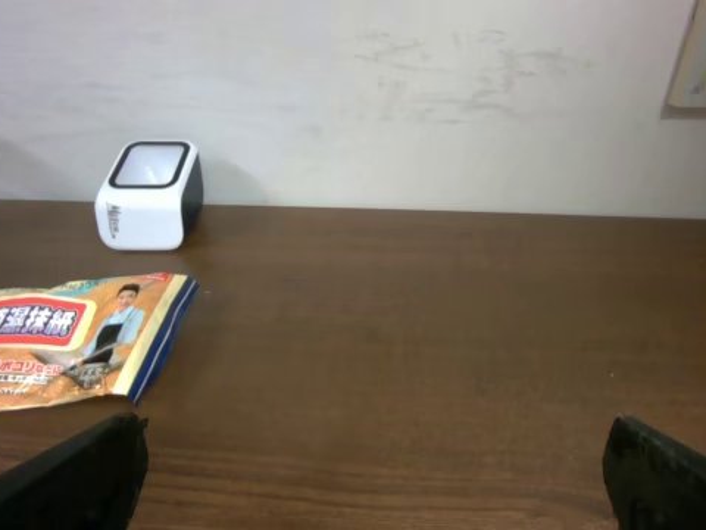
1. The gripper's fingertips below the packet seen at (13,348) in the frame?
Yes.
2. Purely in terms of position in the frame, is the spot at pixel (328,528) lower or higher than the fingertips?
The spot at pixel (328,528) is lower in the frame.
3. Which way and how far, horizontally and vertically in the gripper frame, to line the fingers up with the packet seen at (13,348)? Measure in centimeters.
Go 25.0 cm to the left and 11.8 cm down.
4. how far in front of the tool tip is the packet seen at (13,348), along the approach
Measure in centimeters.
About 19.9 cm.
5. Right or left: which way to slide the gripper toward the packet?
My answer: left.
